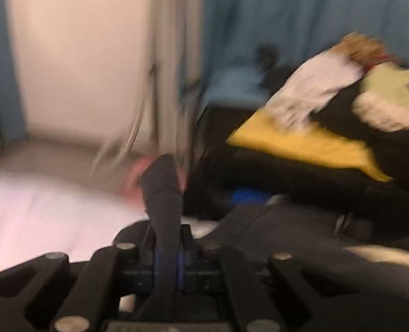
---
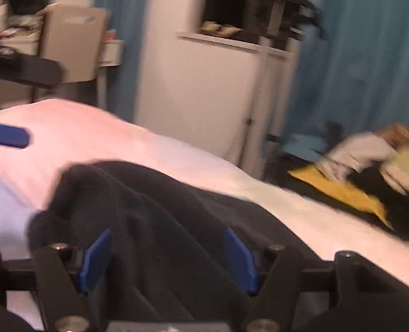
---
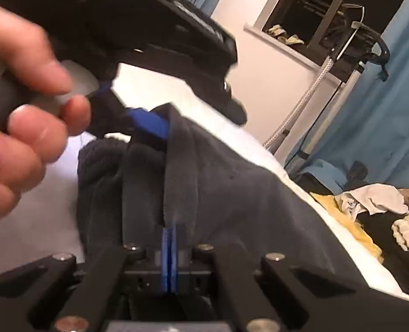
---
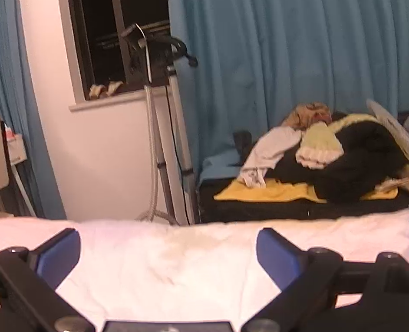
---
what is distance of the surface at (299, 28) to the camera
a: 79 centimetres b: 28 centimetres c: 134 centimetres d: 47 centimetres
c

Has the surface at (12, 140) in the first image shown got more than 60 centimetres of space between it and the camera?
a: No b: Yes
b

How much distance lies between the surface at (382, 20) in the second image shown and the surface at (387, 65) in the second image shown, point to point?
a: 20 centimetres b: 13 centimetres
a

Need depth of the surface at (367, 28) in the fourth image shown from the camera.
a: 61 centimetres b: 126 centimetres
b

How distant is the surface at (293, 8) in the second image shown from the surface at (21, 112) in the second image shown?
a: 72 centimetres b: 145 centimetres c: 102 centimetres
c

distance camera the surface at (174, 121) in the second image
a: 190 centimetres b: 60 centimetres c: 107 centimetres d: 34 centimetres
a

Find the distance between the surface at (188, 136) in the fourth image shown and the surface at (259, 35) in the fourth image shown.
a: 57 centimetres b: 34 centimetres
a

